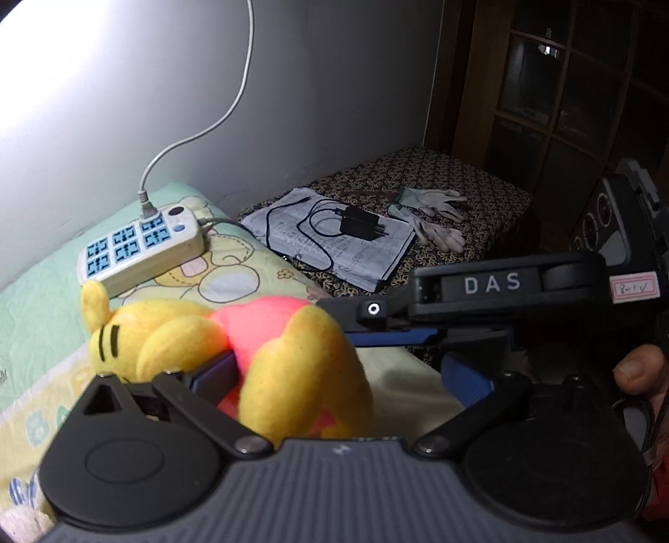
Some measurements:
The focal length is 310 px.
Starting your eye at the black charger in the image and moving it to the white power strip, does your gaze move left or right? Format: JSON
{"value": "left"}
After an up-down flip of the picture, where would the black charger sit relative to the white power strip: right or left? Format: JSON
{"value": "right"}
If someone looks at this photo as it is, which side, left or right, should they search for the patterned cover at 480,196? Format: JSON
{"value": "right"}
